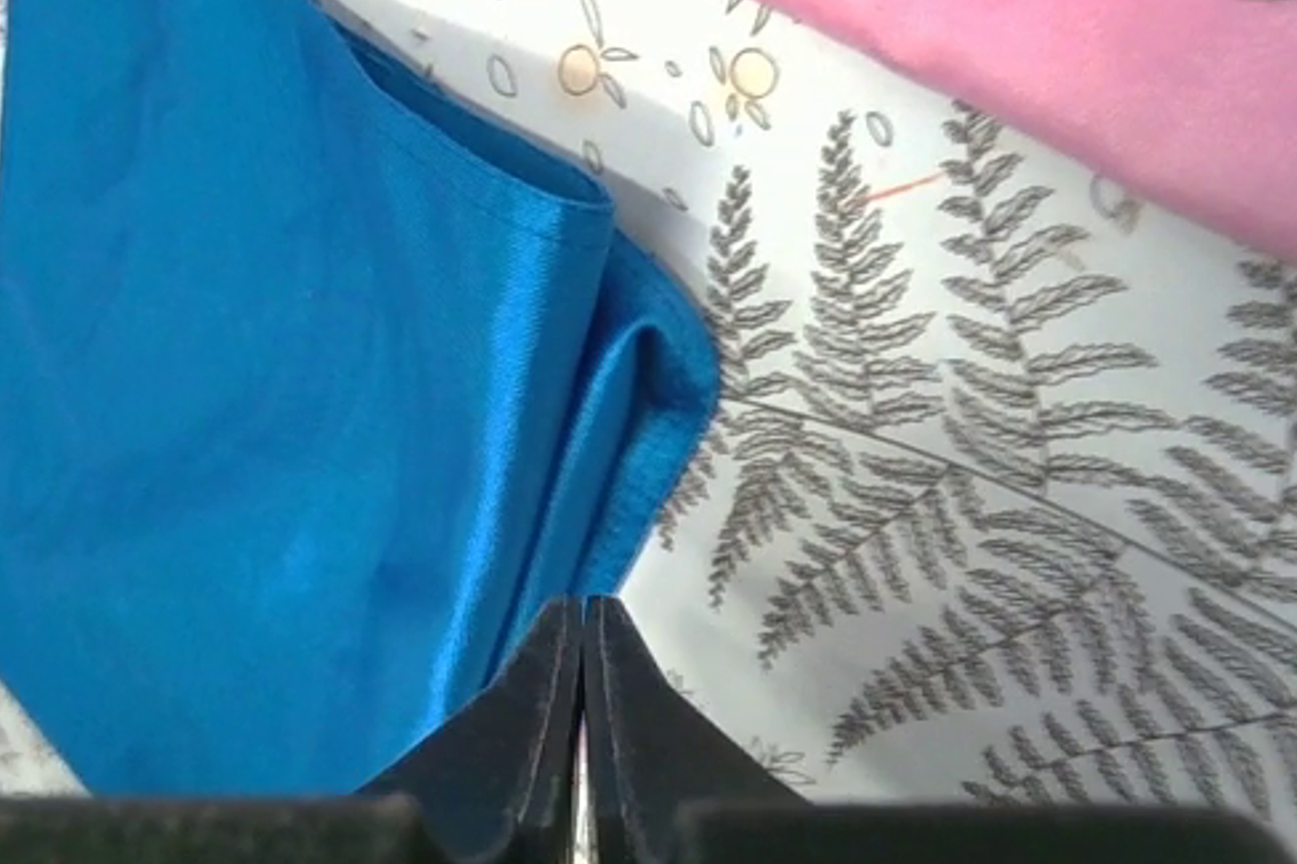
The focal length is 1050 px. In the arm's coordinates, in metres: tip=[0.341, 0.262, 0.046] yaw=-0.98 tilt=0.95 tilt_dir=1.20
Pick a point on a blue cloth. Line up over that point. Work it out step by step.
Blue cloth: pixel (341, 389)
Where the gripper would land: (703, 583)
Error right in the image ≈ -0.083 m
Error up in the image ≈ 0.029 m
Image right, in the arm's axes = (cos(yaw), sin(yaw)) = (cos(-0.98), sin(-0.98)) = (0.557, -0.830)
Image up, in the arm's axes = (-sin(yaw), cos(yaw)) = (0.830, 0.557)
Move = error right · image right + error up · image up = -0.083 · (0.557, -0.830) + 0.029 · (0.830, 0.557) = (-0.022, 0.085) m
New position = tip + move = (0.341, 0.262) + (-0.022, 0.085) = (0.319, 0.347) m
Distance to move = √((-0.022)² + 0.085²) = 0.088 m
Lined up before moving (within 0.02 m)? 0.088 ≥ 0.02, so no
